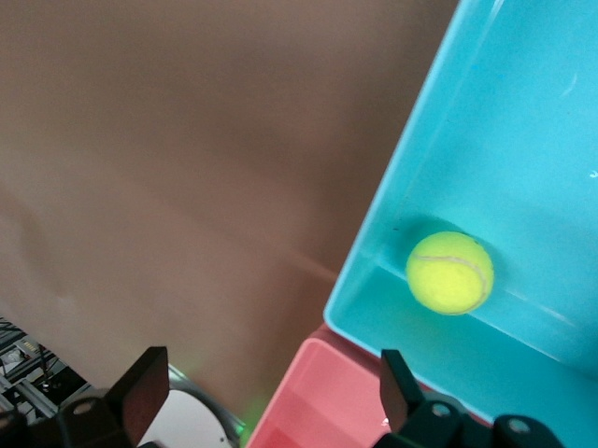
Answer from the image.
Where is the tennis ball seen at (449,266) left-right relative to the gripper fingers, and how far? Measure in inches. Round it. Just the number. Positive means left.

-5

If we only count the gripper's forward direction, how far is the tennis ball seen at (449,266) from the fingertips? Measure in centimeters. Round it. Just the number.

14

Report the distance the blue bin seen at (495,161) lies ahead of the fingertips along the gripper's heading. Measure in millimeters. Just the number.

142

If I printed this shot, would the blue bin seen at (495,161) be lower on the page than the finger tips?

no

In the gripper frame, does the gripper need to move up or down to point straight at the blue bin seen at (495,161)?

up

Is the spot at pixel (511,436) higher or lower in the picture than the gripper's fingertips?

lower

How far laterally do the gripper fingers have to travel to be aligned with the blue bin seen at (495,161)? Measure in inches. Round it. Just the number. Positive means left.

-7

